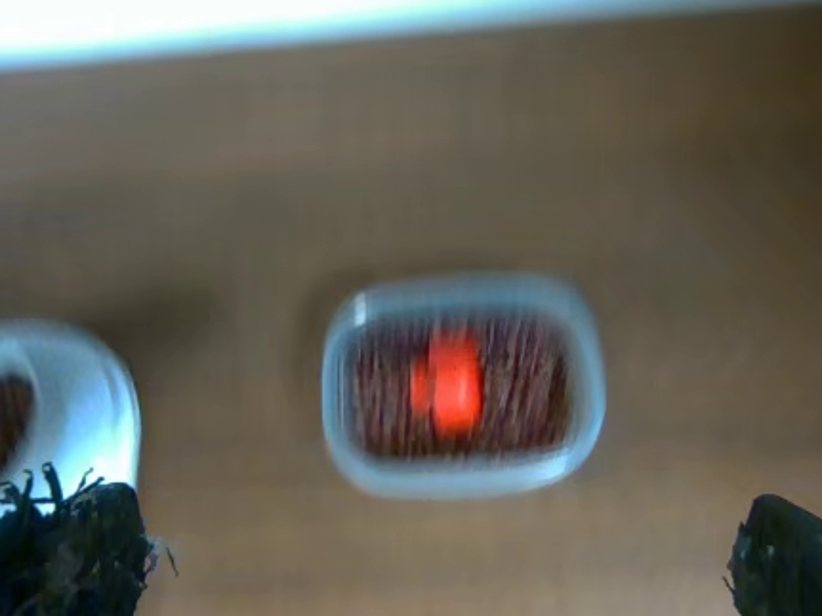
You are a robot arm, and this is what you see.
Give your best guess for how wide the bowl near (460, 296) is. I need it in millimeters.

roughly 165 millimeters

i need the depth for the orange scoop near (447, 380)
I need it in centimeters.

roughly 37.5 centimeters

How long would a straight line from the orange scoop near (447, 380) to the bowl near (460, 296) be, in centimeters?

roughly 5.4 centimeters

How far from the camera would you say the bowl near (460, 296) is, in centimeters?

roughly 39.3 centimeters

